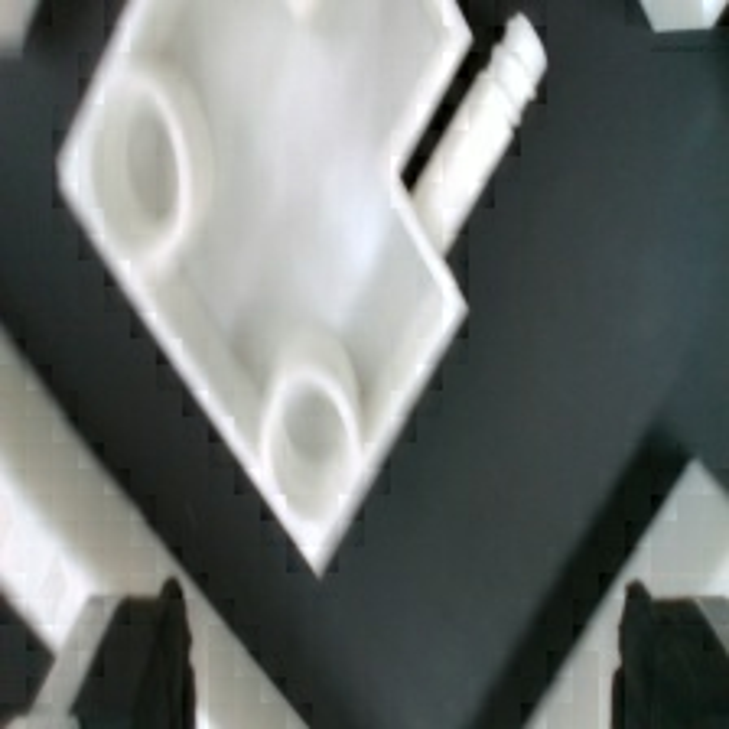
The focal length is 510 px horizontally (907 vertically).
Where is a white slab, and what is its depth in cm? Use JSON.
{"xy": [278, 245], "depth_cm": 18.3}
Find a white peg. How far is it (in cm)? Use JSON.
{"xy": [483, 115], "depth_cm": 16.0}
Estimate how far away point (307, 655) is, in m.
0.212
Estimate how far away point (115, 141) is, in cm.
16.9
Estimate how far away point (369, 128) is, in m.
0.176
